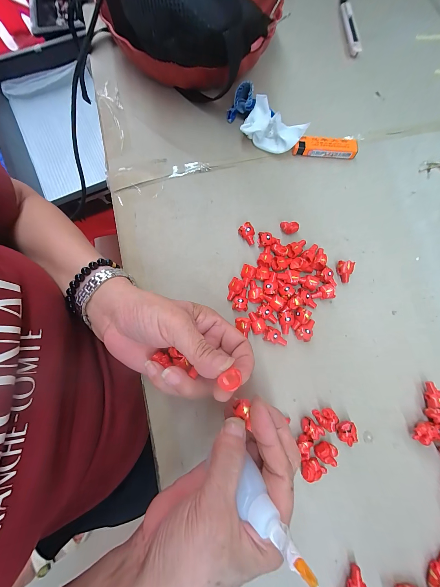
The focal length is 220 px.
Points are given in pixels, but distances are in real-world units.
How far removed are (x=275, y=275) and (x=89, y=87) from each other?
0.411 m

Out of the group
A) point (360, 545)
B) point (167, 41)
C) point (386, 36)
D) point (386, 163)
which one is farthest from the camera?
point (386, 36)

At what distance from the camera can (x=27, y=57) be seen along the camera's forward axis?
0.544 metres

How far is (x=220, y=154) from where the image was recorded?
11.60 inches

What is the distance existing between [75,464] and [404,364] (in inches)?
13.74

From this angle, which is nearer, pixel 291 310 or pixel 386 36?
pixel 291 310

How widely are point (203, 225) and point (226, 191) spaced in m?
0.055

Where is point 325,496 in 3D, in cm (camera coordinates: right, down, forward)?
(10.2, 19.7, 21.7)

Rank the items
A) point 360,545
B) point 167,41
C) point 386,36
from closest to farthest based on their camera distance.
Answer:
point 360,545 < point 167,41 < point 386,36

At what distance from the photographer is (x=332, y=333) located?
251 millimetres

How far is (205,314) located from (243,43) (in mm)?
312

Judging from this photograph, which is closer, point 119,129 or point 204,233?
point 204,233

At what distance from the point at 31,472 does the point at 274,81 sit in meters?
0.581

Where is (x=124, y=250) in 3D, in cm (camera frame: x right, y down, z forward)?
(-11.7, -5.2, 27.2)

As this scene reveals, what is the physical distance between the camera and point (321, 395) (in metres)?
0.238

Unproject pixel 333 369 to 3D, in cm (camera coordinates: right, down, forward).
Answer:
(12.4, 8.3, 24.4)

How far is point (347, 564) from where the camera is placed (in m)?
0.207

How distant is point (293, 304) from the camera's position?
24.4 centimetres

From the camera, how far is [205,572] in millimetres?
124

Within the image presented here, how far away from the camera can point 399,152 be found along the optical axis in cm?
30.5

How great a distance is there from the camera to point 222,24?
0.717ft

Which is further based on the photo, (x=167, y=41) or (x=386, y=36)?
(x=386, y=36)

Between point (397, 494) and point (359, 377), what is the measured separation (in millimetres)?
108
